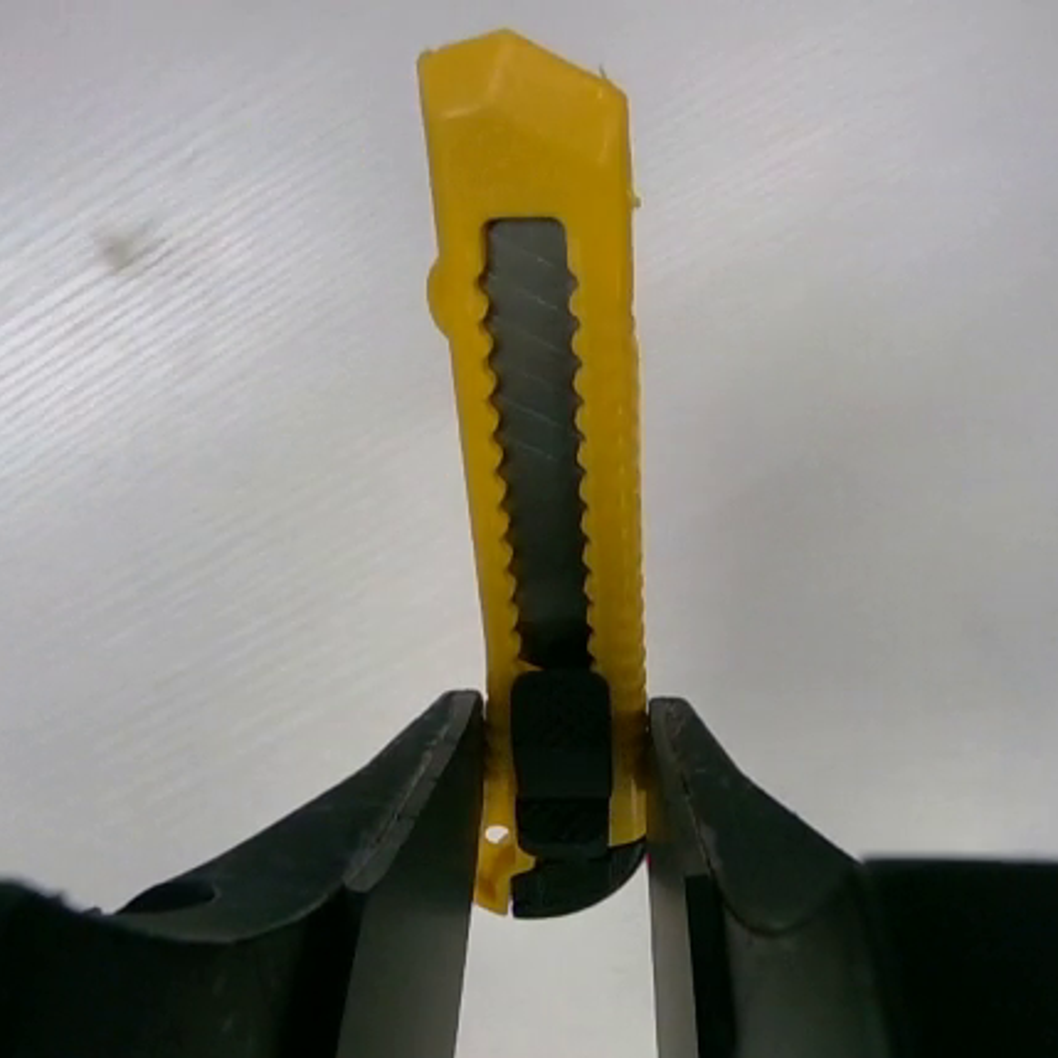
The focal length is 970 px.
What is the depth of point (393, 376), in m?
0.270
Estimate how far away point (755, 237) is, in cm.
27.6
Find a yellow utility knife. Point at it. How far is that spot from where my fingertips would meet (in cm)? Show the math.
Where the fingertips would meet: pixel (561, 717), depth ≈ 14.9 cm
Yellow utility knife: pixel (526, 134), depth ≈ 9.3 cm
Forward = object depth − fingertip depth = 9.3 − 14.9 = -5.6 cm
Right of the fingertips ≈ -0.1 cm
Down from the fingertips ≈ -6.3 cm
Distance = √(forward² + right² + down²) = √((-5.6)² + (-0.1)² + (-6.3)²) = 8.4 cm
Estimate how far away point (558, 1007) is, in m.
0.330
